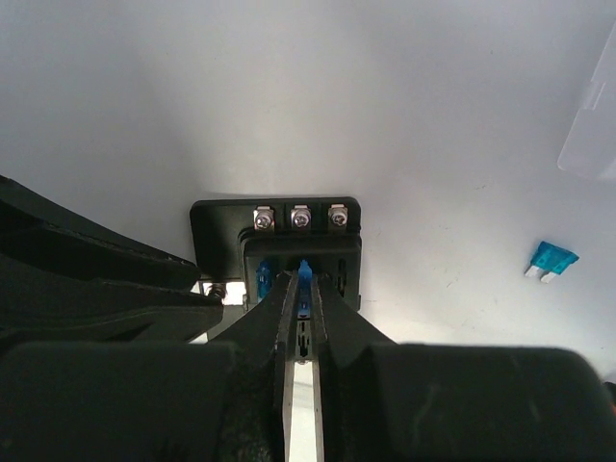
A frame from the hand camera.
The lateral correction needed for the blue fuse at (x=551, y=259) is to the right.
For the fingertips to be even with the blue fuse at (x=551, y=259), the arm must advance 1 inch.
